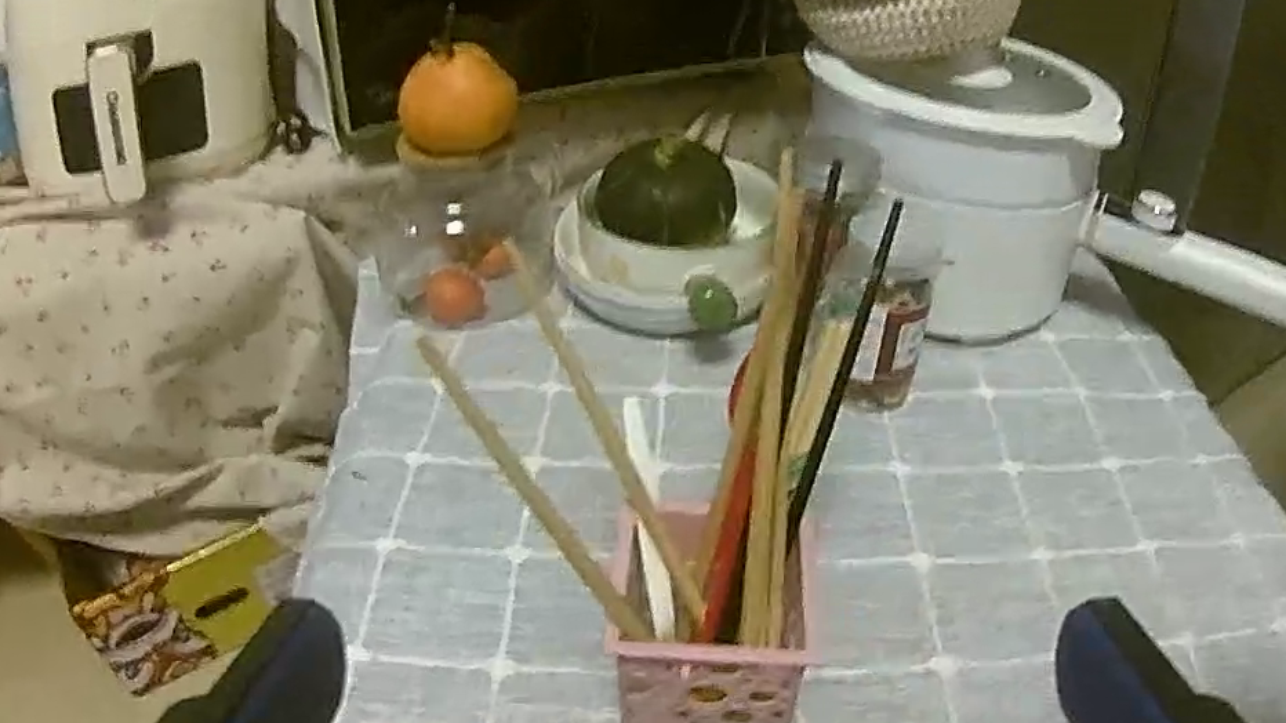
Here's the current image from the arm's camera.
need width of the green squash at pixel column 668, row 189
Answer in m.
Somewhere near 0.098 metres.
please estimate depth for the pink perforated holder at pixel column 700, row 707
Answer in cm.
The camera is 30.5 centimetres from the pink perforated holder at pixel column 700, row 707.
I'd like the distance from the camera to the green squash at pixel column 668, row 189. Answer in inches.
Depth: 22.6 inches.
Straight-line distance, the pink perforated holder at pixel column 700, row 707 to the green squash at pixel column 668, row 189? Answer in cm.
That's roughly 36.9 centimetres.
